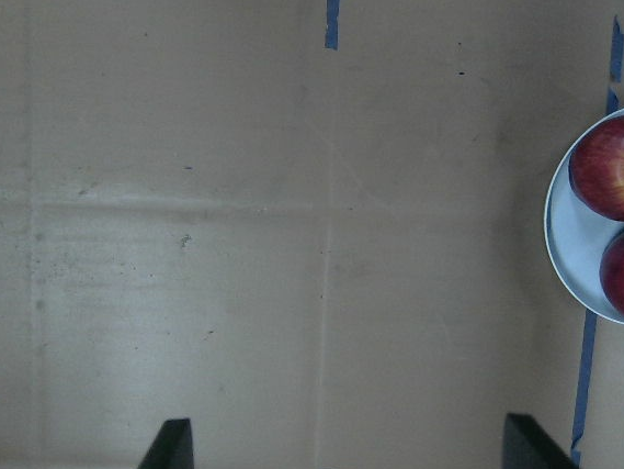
pixel (337, 162) distance from viewpoint: 430 mm
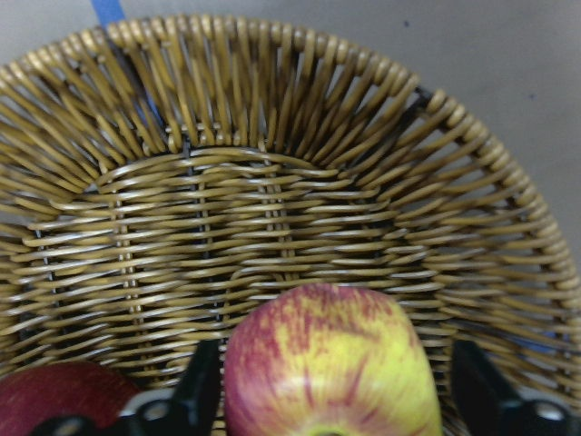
pixel (199, 422) distance from viewpoint: 102 mm
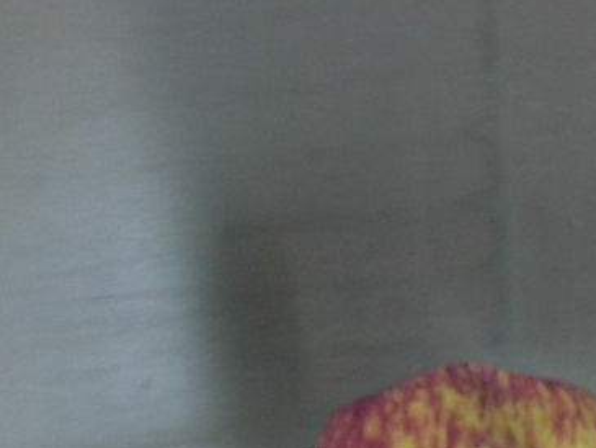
pixel (20, 154) distance from viewpoint: 234 mm
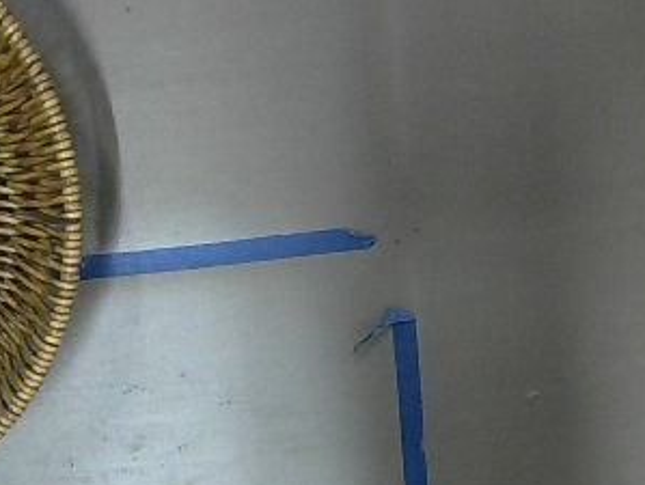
pixel (160, 39) distance from viewpoint: 410 mm
